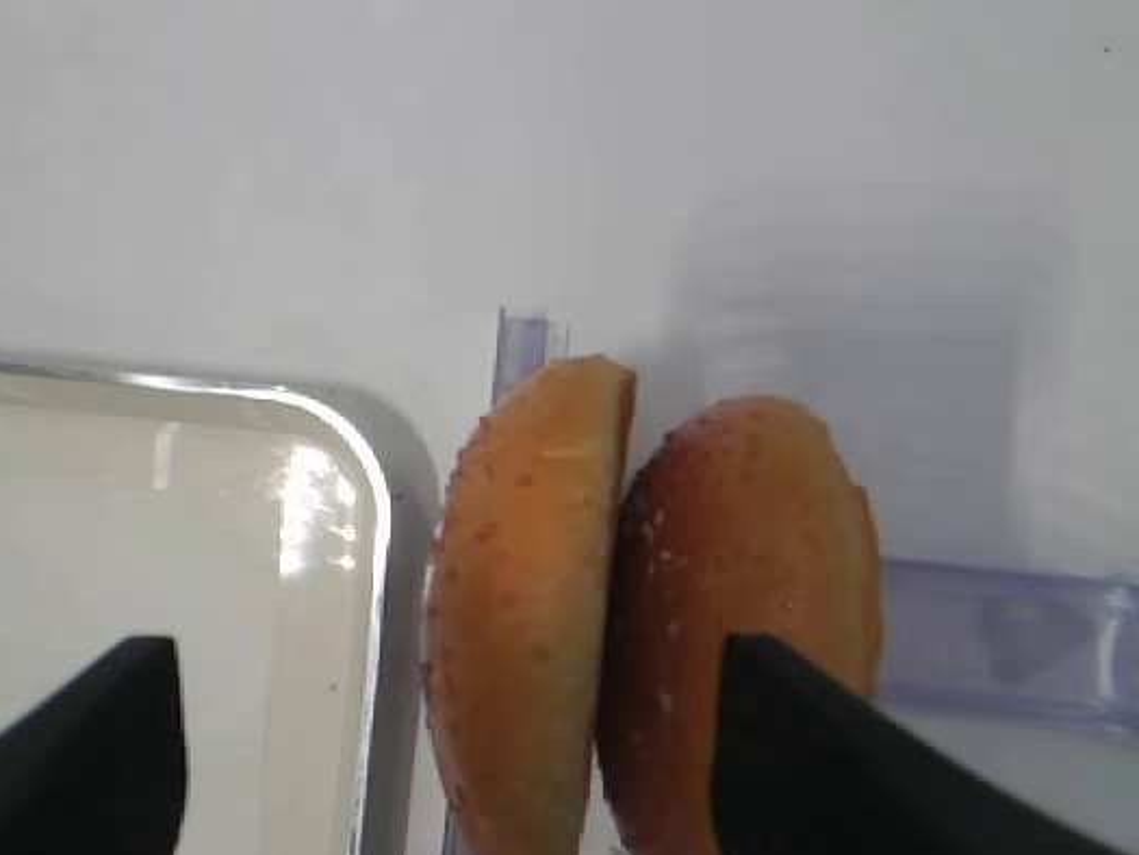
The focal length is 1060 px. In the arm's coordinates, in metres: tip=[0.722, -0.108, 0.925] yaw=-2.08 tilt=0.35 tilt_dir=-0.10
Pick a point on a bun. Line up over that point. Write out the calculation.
Bun: at (519, 569)
Spot straight below the gripper: (473, 653)
Error right in the image: about 0.006 m
Error up in the image: about 0.011 m
Image right, in the arm's axes = (cos(yaw), sin(yaw)) = (cos(-2.08), sin(-2.08)) = (-0.487, -0.873)
Image up, in the arm's axes = (-sin(yaw), cos(yaw)) = (0.873, -0.487)
Move = error right * image right + error up * image up = 0.006 * (-0.487, -0.873) + 0.011 * (0.873, -0.487) = (0.007, -0.011) m
Goal = tip + move = (0.722, -0.108) + (0.007, -0.011) = (0.729, -0.119) m
Length of the move = sqrt(0.007^2 + (-0.011)^2) = 0.013 m
Lined up before the move (within 0.02 m)? 0.013 < 0.02, so yes
